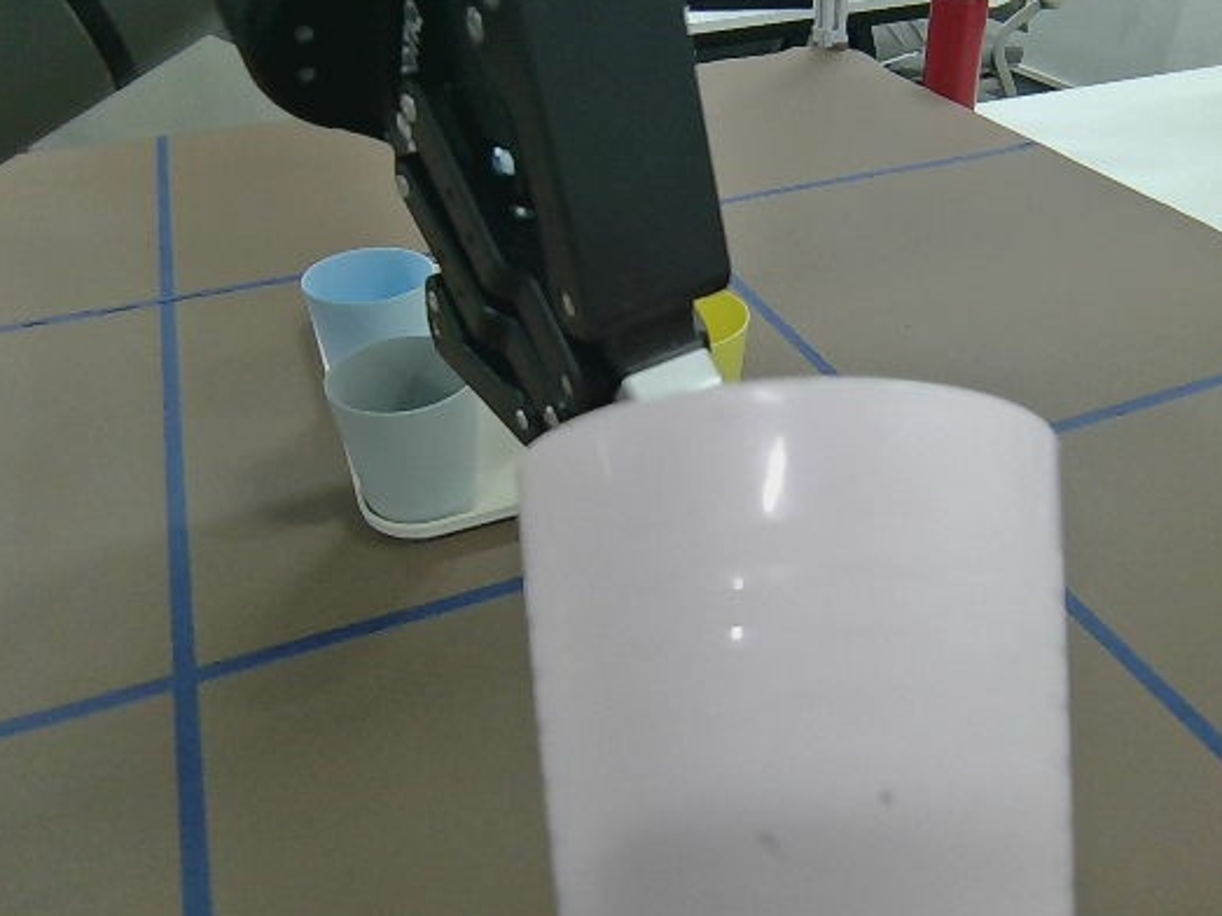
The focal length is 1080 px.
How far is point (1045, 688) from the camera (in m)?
0.148
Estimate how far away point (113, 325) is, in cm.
77.4
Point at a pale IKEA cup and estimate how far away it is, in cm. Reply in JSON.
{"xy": [797, 597], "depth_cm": 13.5}
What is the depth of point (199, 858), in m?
0.413
